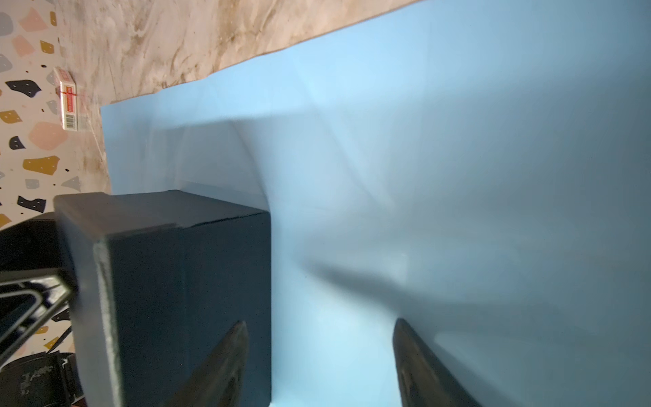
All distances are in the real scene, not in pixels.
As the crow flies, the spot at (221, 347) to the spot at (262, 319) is 0.07 m.
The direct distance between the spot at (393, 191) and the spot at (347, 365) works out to 0.09 m.
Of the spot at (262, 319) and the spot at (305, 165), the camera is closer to the spot at (305, 165).
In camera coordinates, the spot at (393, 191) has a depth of 0.09 m.
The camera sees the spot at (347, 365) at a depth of 0.11 m.
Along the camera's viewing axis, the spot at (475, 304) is 0.08 m out.
